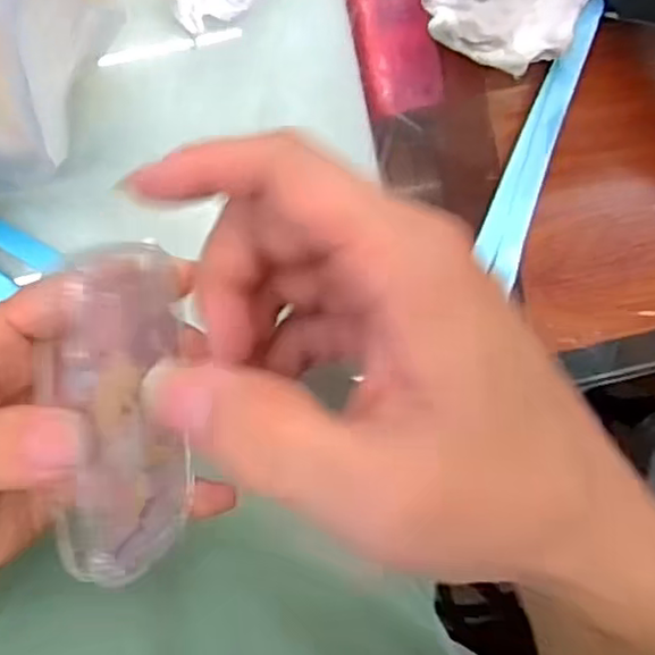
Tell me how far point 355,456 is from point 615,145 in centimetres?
43.8

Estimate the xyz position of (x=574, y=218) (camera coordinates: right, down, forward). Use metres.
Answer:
(0.153, -0.074, 0.512)

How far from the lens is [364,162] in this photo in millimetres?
482

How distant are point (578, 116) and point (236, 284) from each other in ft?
1.30

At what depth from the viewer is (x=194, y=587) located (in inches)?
10.94

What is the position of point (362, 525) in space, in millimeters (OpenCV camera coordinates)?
(5, 39, 155)

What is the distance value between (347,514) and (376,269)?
0.176 feet

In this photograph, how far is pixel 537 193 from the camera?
18.99 inches

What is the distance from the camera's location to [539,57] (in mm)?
454

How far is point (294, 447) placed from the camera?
153 millimetres

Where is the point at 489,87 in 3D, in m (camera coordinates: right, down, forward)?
(0.096, -0.151, 0.470)

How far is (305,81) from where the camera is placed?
1.493 ft

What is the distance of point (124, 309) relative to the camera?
0.22 metres

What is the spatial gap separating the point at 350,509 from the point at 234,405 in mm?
31

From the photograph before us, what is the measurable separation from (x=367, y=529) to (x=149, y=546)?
10.2 centimetres

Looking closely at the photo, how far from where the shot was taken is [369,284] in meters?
0.17

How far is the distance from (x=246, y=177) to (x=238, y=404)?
59 mm

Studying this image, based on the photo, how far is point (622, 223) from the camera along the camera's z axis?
1.686 feet
